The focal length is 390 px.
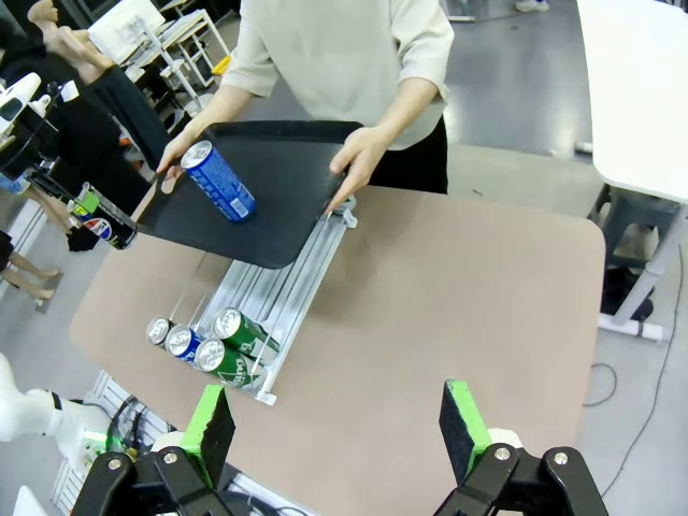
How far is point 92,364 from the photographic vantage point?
2.049 meters

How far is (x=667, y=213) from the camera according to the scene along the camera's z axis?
1032mm

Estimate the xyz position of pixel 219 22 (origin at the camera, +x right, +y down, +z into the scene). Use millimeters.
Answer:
(-1666, -3248, 4315)

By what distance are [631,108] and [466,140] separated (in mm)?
1352

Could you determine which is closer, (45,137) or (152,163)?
(45,137)

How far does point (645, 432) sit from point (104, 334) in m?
1.806

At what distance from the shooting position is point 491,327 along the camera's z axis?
56.5cm

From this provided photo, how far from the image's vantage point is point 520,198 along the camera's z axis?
1725 millimetres

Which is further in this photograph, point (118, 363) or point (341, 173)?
point (118, 363)

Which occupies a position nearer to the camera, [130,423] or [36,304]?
[130,423]

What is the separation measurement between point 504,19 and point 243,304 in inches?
127.19

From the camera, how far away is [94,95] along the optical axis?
6.396 feet

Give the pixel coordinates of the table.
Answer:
[452,312]

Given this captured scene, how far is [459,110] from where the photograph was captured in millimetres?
2159

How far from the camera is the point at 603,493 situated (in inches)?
39.56

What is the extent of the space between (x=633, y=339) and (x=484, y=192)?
0.982 metres

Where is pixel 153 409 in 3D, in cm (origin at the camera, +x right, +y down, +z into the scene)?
(-38.5, 28.9, 68.2)

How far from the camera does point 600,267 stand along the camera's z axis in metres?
0.549
